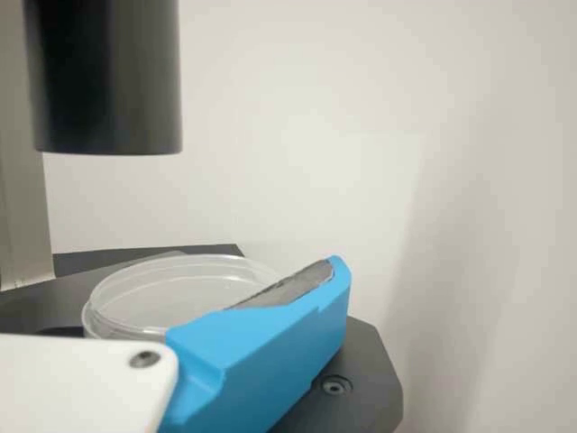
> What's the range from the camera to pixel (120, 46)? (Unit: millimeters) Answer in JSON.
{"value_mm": 112}
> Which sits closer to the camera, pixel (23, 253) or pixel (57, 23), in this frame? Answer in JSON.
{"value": "pixel (57, 23)"}
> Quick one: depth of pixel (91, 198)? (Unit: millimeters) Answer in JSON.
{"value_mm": 792}
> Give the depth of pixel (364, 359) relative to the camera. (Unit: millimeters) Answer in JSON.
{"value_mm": 139}
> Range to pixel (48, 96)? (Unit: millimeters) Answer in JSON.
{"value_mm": 114}
